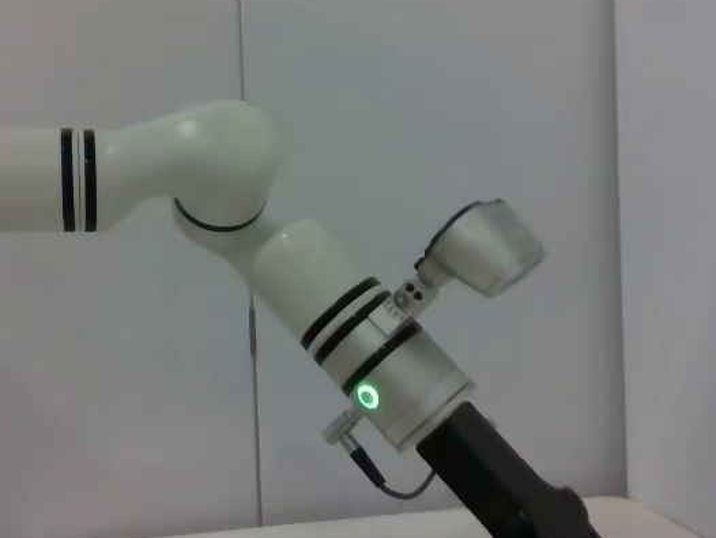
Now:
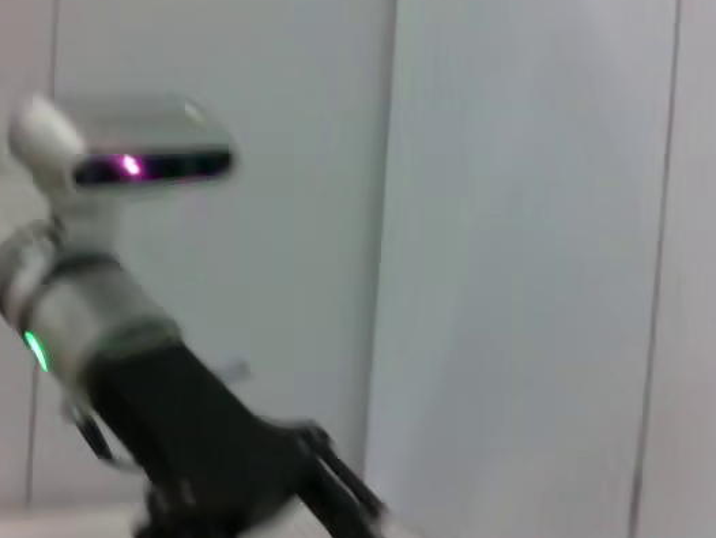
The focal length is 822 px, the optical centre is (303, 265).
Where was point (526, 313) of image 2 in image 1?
out of view
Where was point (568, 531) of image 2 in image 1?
out of view
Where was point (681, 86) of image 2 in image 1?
out of view
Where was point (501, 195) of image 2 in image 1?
out of view
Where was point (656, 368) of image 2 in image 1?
out of view
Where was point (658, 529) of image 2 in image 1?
out of view
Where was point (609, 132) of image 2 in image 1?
out of view
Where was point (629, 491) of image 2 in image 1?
out of view
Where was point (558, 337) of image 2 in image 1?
out of view
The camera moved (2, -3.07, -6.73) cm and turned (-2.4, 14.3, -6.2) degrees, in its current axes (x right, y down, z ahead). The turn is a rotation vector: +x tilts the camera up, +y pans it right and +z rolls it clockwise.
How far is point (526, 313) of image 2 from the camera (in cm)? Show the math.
Same point in image 1: out of view, so can't triangulate
Depth by eye ≈ 63.1 cm
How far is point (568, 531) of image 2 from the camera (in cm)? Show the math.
Same point in image 1: out of view, so can't triangulate
Depth by eye ≈ 57.9 cm
